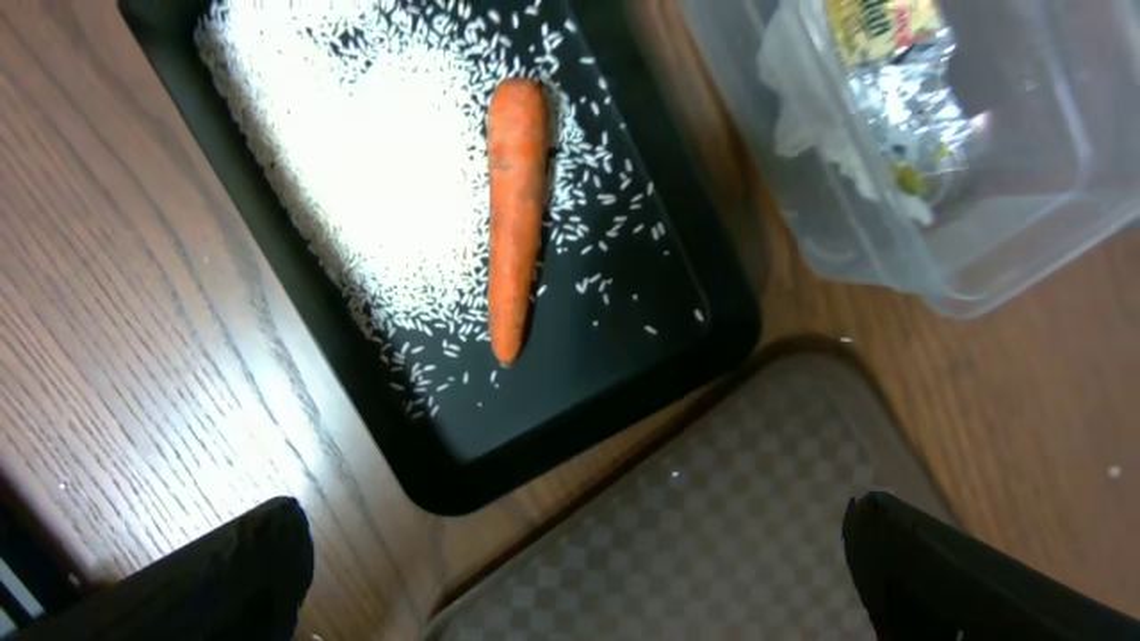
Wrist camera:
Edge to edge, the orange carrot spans 2.3 centimetres.
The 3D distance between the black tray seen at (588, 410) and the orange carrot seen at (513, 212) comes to 10.9 centimetres.
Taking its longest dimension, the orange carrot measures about 12.9 centimetres.
